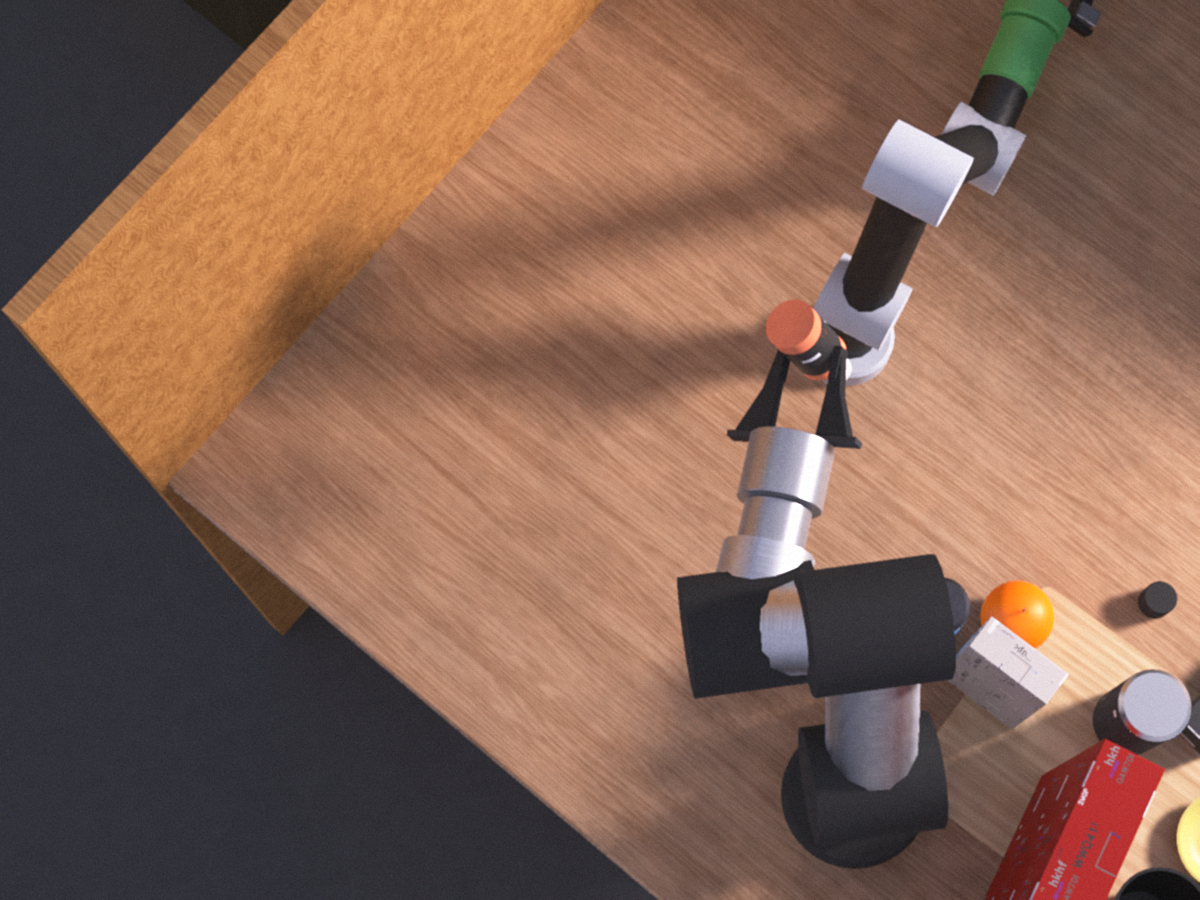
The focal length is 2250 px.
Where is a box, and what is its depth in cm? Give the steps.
Pixel: (1005, 674)
Endpoints: (965, 645), (1044, 705)
Apparent span = √((1044 - 965)² + (705 - 645)²) = 99 px
True span ≈ 8.7 cm
Distance = focal length · true span / apparent span = 2250 · 8.7 / 99 = 197.7 cm
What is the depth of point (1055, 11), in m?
2.226
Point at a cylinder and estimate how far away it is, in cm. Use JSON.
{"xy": [1157, 600], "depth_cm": 216.1}
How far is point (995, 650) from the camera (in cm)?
199.8
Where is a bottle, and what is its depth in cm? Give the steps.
Pixel: (804, 338)
Endpoints: (775, 308), (830, 363)
Apparent span = √((830 - 775)² + (363 - 308)²) = 78 px
True span ≈ 6.9 cm
Distance = focal length · true span / apparent span = 2250 · 6.9 / 78 = 199.0 cm
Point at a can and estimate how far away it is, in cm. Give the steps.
Pixel: (1143, 711)
Endpoints: (1121, 683), (1161, 743)
Apparent span = √((1161 - 1121)² + (743 - 683)²) = 72 px
True span ≈ 6.4 cm
Distance = focal length · true span / apparent span = 2250 · 6.4 / 72 = 200.0 cm
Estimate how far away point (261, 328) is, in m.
2.149
